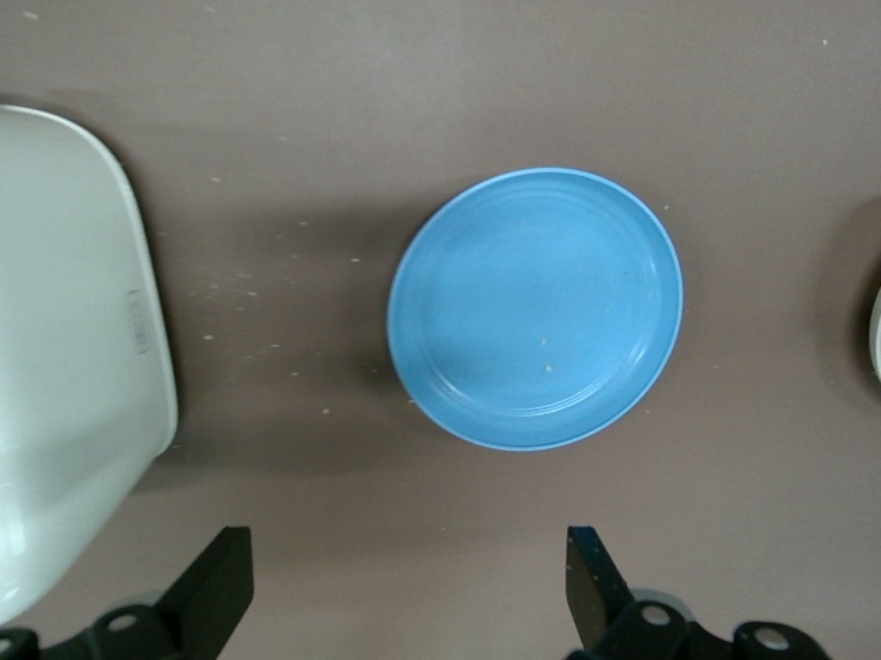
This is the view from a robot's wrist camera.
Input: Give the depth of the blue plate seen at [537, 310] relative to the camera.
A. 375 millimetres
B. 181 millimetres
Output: A.
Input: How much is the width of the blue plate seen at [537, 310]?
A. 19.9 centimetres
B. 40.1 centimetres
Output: A.
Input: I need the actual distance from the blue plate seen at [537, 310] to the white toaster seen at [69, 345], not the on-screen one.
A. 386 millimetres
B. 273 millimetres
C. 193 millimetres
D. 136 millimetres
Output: B.
